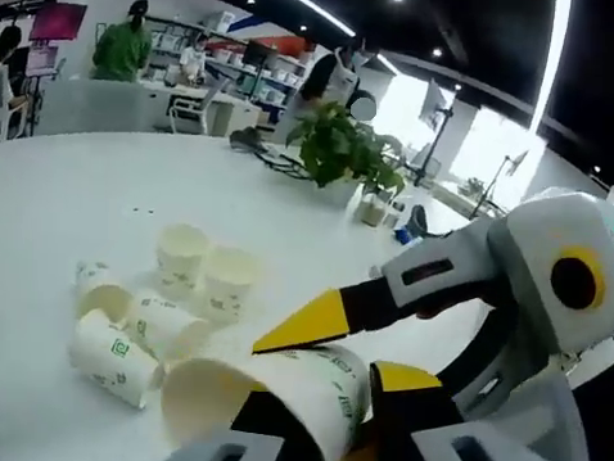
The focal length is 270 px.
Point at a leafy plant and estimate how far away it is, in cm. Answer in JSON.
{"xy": [339, 148], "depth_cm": 72.3}
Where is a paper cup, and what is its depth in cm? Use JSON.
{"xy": [139, 371], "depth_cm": 16.4}
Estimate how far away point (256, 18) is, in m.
3.83
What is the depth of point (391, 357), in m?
0.39
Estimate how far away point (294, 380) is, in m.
0.08
